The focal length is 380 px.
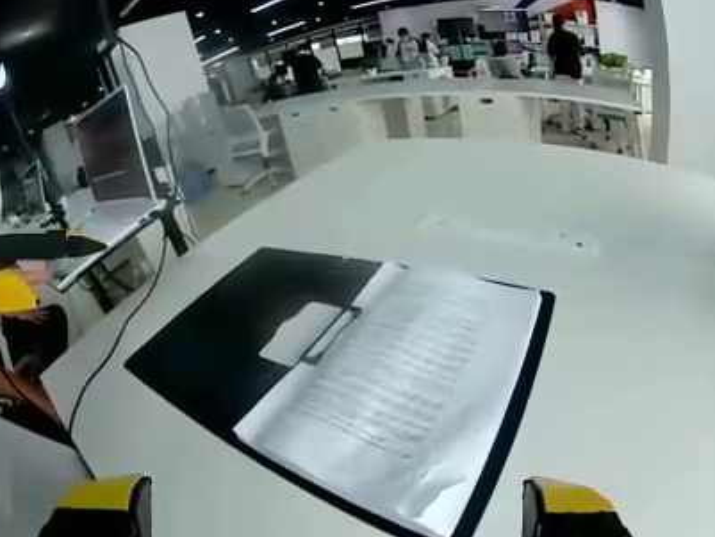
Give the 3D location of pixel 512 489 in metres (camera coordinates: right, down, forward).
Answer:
(0.119, 0.158, 0.227)

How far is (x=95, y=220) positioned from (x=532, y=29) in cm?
511.5

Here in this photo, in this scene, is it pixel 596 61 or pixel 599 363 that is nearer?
pixel 599 363

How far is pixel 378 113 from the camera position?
283.5 centimetres

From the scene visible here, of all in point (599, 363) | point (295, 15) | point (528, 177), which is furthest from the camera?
point (295, 15)

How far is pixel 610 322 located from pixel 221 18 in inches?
222.87

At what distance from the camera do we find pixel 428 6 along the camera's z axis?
4.518m

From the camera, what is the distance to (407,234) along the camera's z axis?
59.6 centimetres

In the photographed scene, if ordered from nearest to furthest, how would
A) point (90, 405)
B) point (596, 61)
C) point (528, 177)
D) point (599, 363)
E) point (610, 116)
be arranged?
point (599, 363) → point (90, 405) → point (528, 177) → point (610, 116) → point (596, 61)

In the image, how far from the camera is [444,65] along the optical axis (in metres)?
4.920

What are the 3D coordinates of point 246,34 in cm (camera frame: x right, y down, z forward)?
(-148.0, -343.9, 451.9)

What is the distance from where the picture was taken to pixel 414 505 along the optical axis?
0.723 ft

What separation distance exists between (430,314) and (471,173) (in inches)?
19.95

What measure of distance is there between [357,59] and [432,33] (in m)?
1.202

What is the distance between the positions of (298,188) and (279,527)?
811 mm

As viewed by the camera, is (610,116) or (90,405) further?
(610,116)

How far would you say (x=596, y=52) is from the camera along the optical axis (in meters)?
3.563

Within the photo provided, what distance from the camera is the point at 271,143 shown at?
3.294m

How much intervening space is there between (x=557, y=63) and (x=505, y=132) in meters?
2.382

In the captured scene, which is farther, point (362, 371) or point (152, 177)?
point (152, 177)

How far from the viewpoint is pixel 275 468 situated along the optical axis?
0.279 meters

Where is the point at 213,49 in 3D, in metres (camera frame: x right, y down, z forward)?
(-1.856, -3.074, 4.244)

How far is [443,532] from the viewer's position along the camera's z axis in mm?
206
